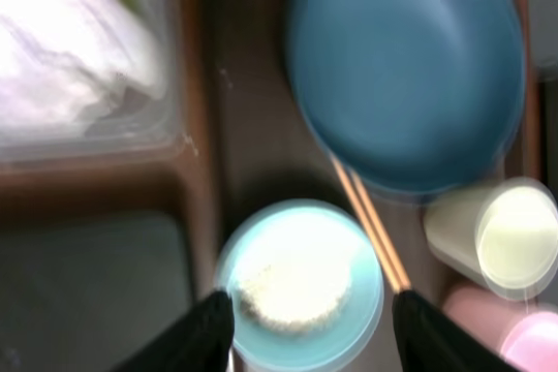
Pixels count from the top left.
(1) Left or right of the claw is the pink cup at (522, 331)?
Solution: right
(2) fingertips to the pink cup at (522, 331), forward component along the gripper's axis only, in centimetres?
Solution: 10
